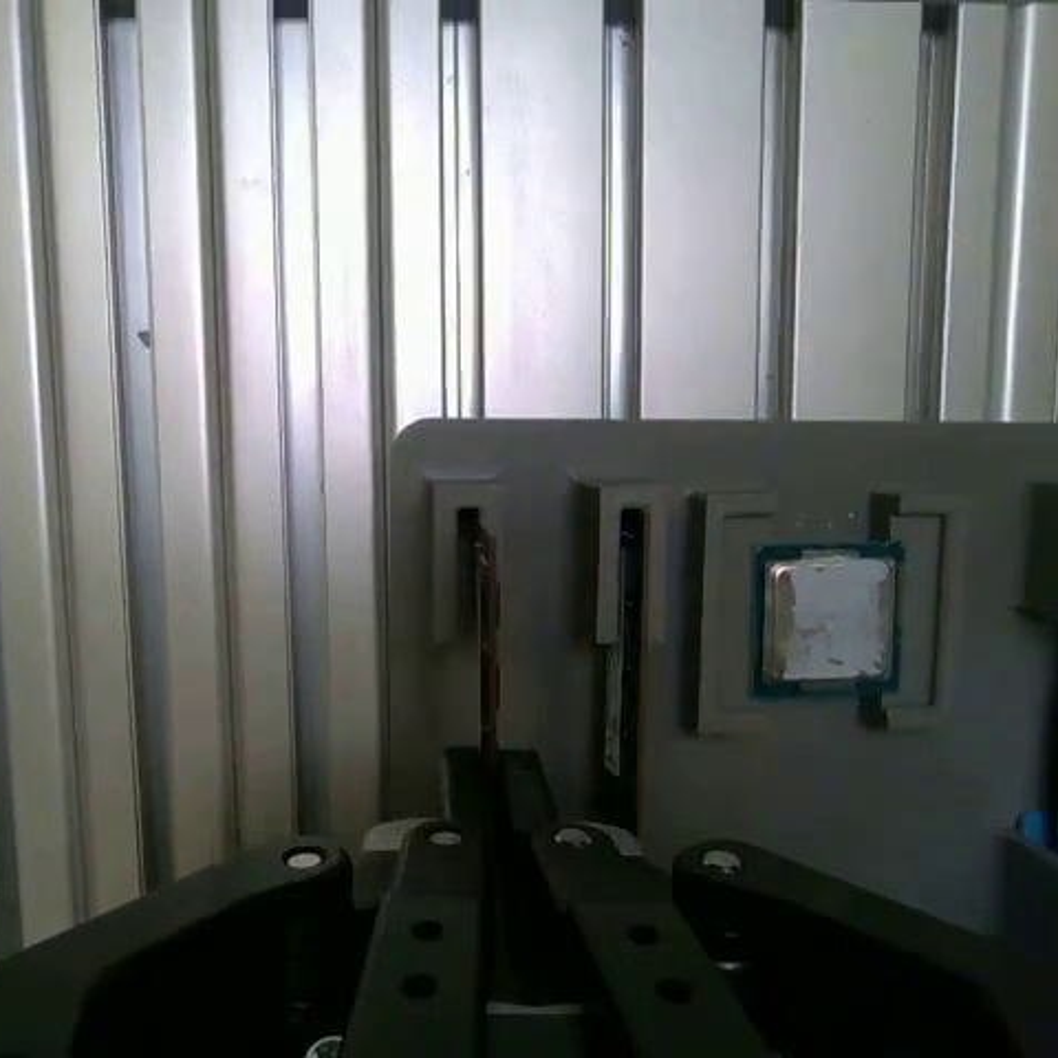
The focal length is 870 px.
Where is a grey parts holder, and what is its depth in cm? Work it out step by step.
Pixel: (889, 792)
Edges: (391, 669), (1055, 676)
Size in pixels = √((1055 − 391)² + (676 − 669)²) = 664 px
Physical size ≈ 16.6 cm
Depth = focal length × physical size ÷ size in pixels = 870 × 16.6 ÷ 664 = 21.8 cm
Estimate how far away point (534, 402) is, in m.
0.211
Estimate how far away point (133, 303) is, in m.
0.205
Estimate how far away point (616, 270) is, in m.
0.209
